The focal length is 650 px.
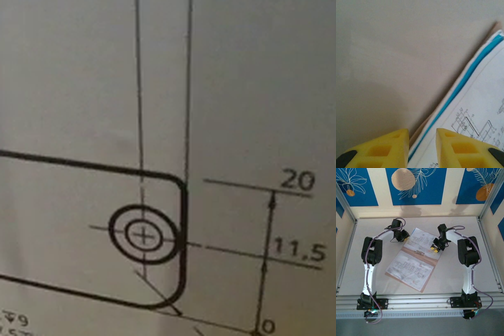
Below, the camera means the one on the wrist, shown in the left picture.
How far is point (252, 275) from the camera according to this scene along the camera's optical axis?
0.208ft

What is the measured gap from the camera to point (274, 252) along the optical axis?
6.1 centimetres

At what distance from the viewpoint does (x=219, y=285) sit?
0.065 m

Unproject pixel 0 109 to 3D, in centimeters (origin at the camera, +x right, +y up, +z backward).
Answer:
(-1.6, 0.6, -6.3)

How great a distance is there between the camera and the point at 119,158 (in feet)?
0.201

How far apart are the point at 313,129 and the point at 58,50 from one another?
0.074ft

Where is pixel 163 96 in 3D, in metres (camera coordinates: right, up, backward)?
(0.000, 0.006, -0.057)

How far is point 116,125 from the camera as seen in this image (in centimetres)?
6.0

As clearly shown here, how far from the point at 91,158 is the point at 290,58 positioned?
2.1 centimetres

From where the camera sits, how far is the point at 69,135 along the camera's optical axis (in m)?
0.062

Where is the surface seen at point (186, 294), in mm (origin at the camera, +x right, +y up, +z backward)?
(2, -13, -67)

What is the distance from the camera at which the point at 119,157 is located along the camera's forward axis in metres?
0.061

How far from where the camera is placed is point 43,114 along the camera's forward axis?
6.1 centimetres

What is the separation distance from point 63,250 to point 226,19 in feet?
0.103

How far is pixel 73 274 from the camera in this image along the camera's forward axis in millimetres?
71
